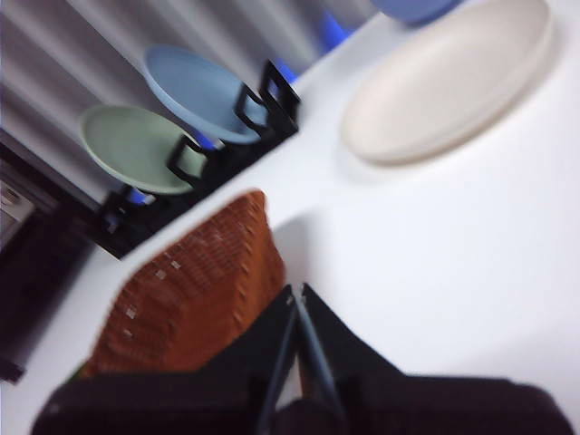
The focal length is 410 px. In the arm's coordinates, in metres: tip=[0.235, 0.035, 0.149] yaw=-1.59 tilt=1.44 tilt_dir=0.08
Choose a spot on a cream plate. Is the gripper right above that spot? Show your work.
Cream plate: pixel (444, 82)
Spot straight below the gripper: below the image
Offset right in the image ≈ 0.115 m
Offset up in the image ≈ 0.329 m
Image right, in the arm's axes = (cos(yaw), sin(yaw)) = (cos(-1.59), sin(-1.59)) = (-0.019, -1.000)
Image up, in the arm's axes = (-sin(yaw), cos(yaw)) = (1.000, -0.019)
Move = offset right × image right + offset up × image up = 0.115 × (-0.019, -1.000) + 0.329 × (1.000, -0.019) = (0.327, -0.121) m
New position = tip + move = (0.235, 0.035) + (0.327, -0.121) = (0.562, -0.086) m
Distance to move = √(0.327² + (-0.121)²) = 0.349 m
Lined up (within 0.02 m)? 0.349 ≥ 0.02, so no
